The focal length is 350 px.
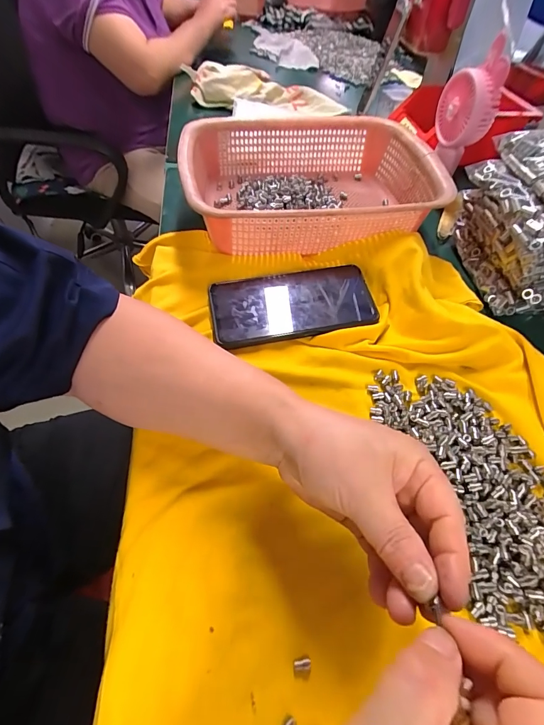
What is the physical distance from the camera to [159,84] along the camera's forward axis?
2.407 feet

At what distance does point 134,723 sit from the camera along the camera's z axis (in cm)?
18.9

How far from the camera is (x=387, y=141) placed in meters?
0.477

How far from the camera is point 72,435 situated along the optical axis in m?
0.450

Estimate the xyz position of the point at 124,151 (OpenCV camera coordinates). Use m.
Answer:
(-0.395, -0.564, 0.937)

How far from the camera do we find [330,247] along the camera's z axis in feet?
1.308

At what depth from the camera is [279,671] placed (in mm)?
204

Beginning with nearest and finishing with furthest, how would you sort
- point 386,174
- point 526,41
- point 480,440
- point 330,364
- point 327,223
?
point 480,440
point 330,364
point 327,223
point 386,174
point 526,41

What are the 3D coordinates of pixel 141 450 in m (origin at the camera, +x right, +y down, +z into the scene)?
(-0.103, 0.070, 0.277)

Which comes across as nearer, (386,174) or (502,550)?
(502,550)

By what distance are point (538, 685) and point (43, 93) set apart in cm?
128.0

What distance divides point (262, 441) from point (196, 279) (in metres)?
0.221

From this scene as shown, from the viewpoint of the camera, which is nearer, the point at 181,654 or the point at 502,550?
the point at 181,654

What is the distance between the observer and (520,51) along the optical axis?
0.715 meters

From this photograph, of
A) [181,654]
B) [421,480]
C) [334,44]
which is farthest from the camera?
[334,44]

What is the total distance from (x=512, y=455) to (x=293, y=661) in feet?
0.735

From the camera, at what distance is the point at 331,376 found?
326 mm

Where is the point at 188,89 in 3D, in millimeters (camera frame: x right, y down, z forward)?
(-171, -556, 715)

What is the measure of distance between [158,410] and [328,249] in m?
0.266

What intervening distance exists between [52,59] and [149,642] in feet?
3.604

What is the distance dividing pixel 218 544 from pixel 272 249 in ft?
0.953

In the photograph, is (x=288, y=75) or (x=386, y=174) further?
(x=288, y=75)

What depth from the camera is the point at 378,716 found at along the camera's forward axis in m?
0.112
